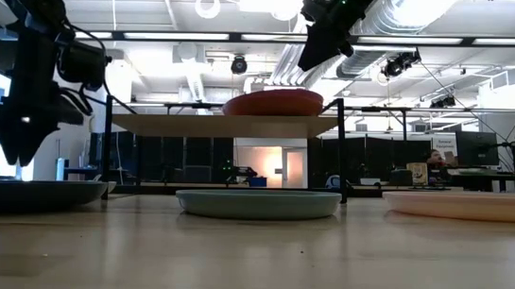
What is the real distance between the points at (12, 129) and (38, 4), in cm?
20.0
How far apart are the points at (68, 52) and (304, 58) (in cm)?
43.6
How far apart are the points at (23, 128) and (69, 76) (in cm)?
11.8
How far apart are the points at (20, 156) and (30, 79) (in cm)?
11.9
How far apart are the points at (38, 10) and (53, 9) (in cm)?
2.1
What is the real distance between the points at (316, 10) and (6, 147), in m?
0.555
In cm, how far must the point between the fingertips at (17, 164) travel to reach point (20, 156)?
2.3
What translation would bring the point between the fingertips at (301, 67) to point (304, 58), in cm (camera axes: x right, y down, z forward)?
0.0, -1.3, -2.1
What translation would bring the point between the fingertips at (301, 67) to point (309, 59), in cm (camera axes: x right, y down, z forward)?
0.8, -0.8, -2.7
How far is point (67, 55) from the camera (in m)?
0.514
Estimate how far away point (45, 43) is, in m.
0.486
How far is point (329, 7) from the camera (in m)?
0.592
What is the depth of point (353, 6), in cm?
56.3
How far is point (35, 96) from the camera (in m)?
0.477
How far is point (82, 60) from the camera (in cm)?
51.7
